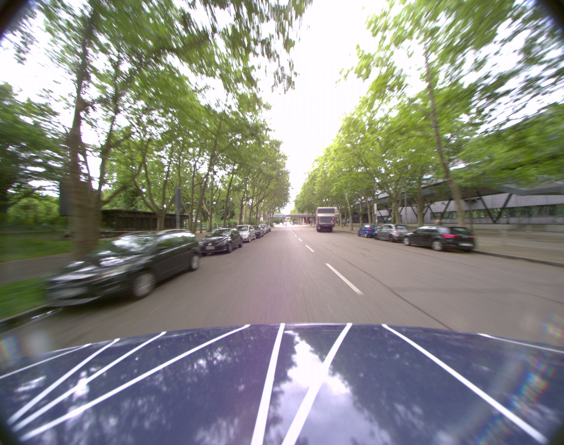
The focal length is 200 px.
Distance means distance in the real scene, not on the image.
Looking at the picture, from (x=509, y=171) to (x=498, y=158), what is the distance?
11.5 ft

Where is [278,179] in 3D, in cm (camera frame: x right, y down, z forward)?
(-60, -641, 2785)

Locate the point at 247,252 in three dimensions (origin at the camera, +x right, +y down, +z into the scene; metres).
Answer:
(-2.14, 1.67, 11.99)

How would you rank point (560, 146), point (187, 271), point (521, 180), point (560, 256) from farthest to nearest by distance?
point (521, 180)
point (560, 146)
point (560, 256)
point (187, 271)

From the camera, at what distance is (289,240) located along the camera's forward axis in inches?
718

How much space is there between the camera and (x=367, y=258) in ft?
29.3

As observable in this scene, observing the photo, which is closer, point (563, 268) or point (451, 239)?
point (563, 268)

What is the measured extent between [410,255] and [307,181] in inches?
1347

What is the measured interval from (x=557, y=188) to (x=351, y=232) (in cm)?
1961

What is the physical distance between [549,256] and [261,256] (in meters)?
12.9

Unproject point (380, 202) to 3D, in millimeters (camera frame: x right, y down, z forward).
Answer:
(21525, -4912, 44006)

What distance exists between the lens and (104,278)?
3986 mm

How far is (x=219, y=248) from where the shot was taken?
1065cm

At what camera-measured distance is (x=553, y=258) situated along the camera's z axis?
8.43 metres

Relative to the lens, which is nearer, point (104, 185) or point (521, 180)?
point (104, 185)

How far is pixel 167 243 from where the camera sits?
19.5 feet

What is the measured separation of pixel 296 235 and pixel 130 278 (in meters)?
20.2

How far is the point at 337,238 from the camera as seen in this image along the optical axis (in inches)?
759

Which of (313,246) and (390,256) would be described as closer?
(390,256)

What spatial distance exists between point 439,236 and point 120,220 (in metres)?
33.5

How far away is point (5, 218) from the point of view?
64.5 feet

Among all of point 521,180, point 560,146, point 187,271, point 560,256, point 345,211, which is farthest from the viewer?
point 345,211

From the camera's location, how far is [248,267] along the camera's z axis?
25.5 feet
